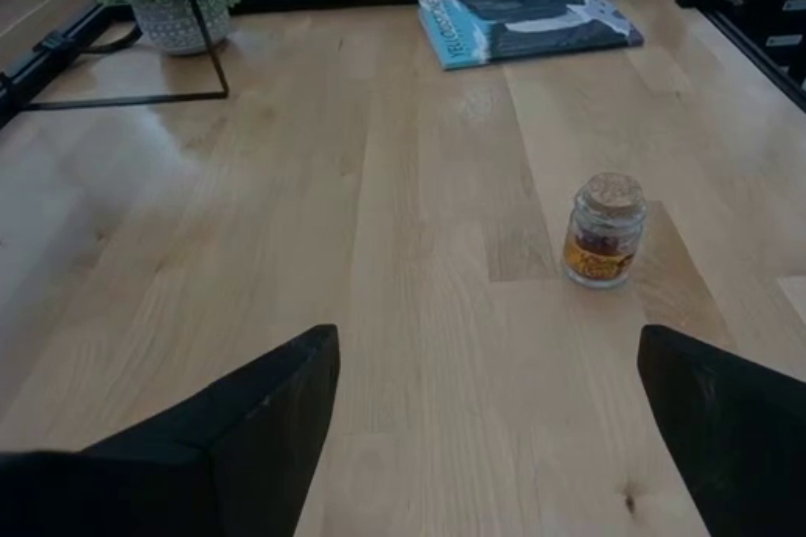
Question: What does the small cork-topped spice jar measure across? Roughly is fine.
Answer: ~38 millimeters

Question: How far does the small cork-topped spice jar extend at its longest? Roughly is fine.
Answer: ~65 millimeters

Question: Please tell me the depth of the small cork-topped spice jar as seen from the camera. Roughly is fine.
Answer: ~264 millimeters

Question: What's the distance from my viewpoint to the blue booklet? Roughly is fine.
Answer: ~540 millimeters

